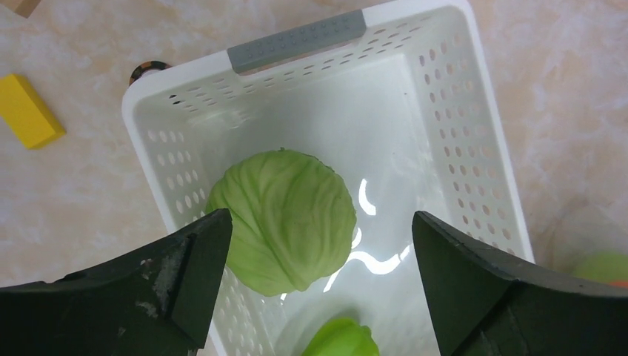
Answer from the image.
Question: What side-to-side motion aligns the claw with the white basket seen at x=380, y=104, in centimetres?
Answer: right 5.1 cm

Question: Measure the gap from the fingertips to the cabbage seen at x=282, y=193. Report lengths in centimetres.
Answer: around 4.6 cm

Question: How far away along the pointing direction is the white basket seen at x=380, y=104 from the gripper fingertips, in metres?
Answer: around 0.140 m

